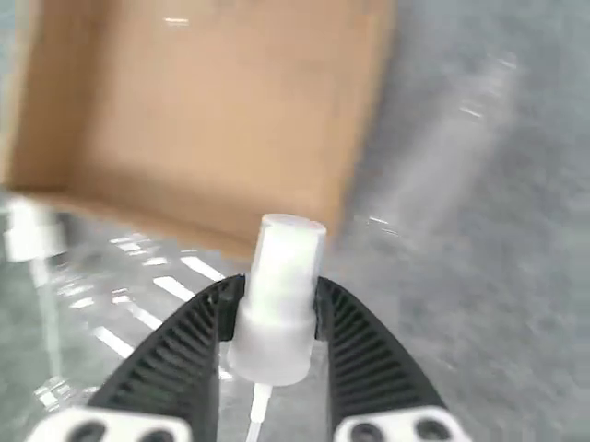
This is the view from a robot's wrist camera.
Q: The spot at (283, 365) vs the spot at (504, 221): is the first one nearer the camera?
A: Yes.
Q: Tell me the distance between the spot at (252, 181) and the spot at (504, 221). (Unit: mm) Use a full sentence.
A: From the spot at (252, 181) to the spot at (504, 221) it is 151 millimetres.
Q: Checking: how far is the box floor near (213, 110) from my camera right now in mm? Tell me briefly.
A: The depth of the box floor near (213, 110) is 246 millimetres.
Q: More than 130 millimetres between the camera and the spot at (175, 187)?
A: Yes.
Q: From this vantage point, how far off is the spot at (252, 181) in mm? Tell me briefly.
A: The camera depth at the spot at (252, 181) is 247 millimetres.
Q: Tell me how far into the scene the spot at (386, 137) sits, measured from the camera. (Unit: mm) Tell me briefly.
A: The camera depth at the spot at (386, 137) is 242 millimetres.
